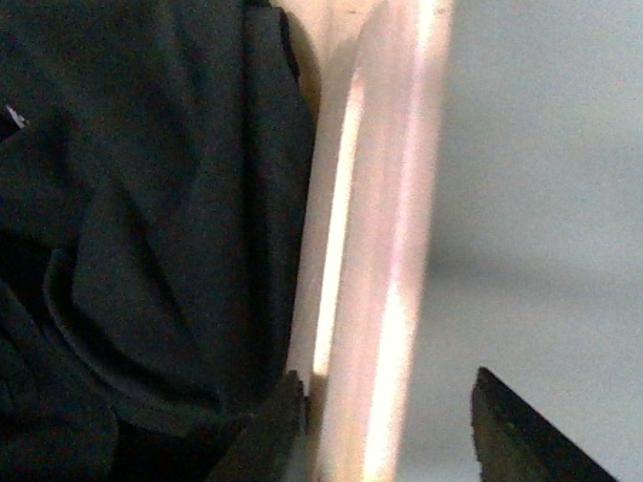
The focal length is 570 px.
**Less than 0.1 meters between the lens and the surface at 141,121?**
No.

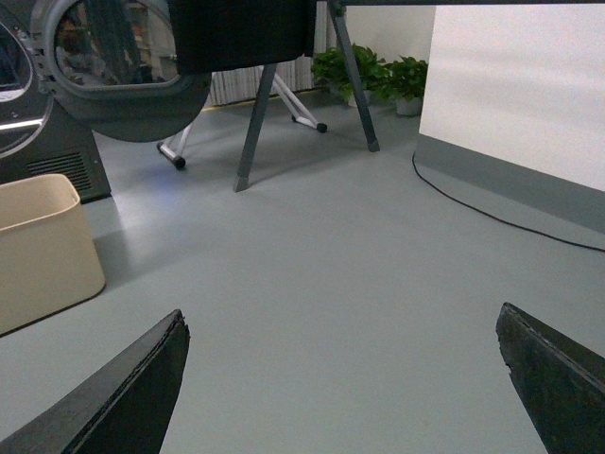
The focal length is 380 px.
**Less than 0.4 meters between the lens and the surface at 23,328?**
No.

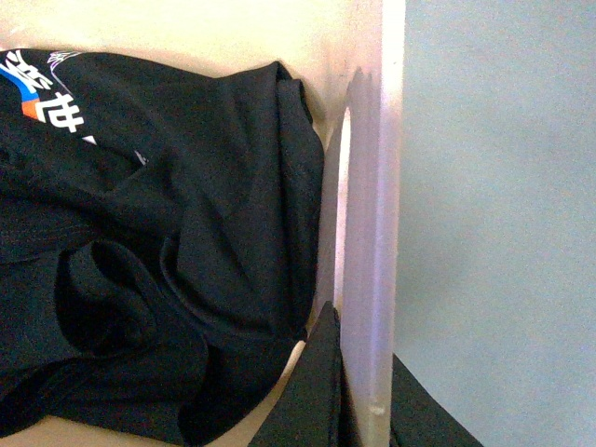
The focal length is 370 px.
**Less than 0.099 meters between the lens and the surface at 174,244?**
No.

